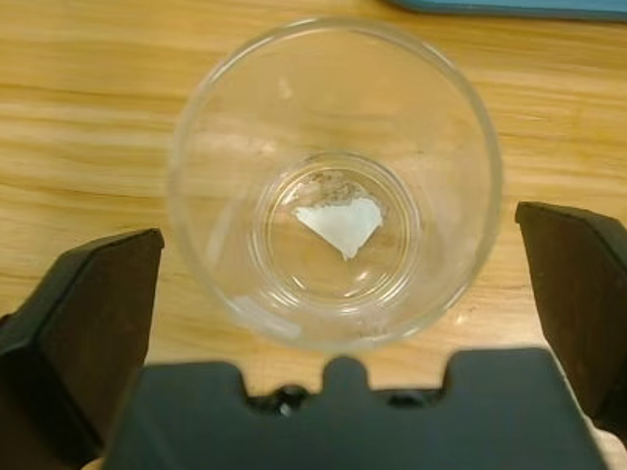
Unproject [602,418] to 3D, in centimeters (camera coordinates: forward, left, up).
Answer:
(8.0, -5.3, -3.3)

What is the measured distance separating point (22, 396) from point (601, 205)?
0.19 meters

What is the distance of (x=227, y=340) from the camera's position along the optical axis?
175 millimetres

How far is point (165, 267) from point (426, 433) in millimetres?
150

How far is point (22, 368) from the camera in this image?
71 mm

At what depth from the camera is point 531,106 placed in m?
0.18

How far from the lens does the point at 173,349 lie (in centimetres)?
17.6

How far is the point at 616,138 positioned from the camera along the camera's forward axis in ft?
0.59

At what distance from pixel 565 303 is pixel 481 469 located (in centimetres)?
6.2

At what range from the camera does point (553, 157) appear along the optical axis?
0.18 meters

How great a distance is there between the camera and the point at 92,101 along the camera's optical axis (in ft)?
0.63

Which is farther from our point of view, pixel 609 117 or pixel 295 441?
pixel 609 117

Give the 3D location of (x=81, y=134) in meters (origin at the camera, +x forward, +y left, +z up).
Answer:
(0.189, 0.092, 0.040)

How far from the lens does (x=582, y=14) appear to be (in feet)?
0.59

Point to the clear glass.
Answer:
(334, 186)

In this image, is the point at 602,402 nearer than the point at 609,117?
Yes

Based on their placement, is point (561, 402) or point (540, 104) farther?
point (540, 104)
